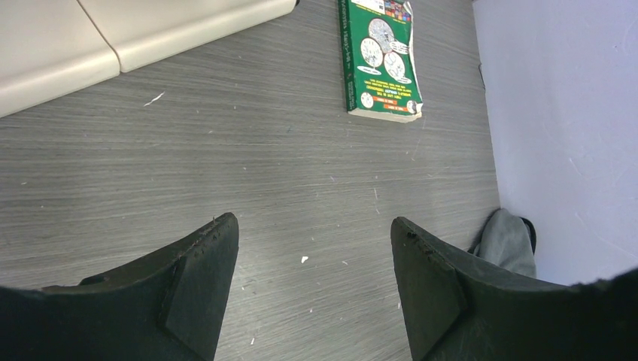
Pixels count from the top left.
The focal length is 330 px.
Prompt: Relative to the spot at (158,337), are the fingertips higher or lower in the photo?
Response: Higher

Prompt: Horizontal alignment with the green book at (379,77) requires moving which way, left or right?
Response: Right

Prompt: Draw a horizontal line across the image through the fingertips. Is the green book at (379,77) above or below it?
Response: Above

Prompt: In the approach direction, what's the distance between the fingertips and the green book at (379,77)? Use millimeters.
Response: 347 millimeters

